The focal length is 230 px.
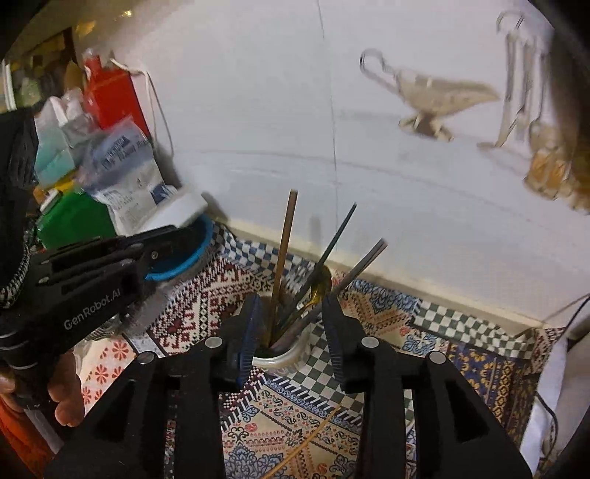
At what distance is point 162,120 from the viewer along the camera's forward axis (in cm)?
34.7

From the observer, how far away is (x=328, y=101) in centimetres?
19.9

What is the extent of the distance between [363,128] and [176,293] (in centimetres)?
41.4

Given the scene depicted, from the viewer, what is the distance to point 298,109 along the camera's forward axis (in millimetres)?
222

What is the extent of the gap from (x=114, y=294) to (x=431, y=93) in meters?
0.260

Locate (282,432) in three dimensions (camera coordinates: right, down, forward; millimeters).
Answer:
(-8, 241, 215)

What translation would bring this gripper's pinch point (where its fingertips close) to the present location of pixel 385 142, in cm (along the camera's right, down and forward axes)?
(9.7, -13.9, 7.0)

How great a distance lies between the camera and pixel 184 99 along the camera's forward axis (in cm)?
28.6

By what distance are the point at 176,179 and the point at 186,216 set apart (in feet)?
0.682

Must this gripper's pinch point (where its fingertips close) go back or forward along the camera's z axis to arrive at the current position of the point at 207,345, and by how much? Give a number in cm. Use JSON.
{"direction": "back", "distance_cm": 5.5}

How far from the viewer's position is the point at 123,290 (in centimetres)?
8.0

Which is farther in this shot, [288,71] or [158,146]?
[158,146]

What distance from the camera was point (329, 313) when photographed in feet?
0.337

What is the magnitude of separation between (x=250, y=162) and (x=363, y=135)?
0.575 ft

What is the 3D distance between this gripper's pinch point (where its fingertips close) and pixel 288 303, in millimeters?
127

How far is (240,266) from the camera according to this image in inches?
16.72

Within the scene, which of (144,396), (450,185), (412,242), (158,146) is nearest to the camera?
(144,396)

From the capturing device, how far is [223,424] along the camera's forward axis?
22.7cm

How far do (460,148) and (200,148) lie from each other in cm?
38.3

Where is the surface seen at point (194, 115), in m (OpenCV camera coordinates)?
(-0.152, -0.207, 0.304)

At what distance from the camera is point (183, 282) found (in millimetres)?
413

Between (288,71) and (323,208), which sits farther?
(323,208)

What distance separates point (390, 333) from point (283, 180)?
271 mm

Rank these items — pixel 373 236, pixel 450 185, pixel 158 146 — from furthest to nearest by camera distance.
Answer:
pixel 158 146 > pixel 373 236 > pixel 450 185

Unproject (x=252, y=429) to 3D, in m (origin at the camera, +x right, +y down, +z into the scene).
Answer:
(-0.048, 0.244, 0.221)

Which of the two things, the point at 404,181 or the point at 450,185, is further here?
the point at 404,181

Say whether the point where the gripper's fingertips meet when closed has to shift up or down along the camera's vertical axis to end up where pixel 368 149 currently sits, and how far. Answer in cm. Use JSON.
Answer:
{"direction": "up", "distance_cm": 13.6}
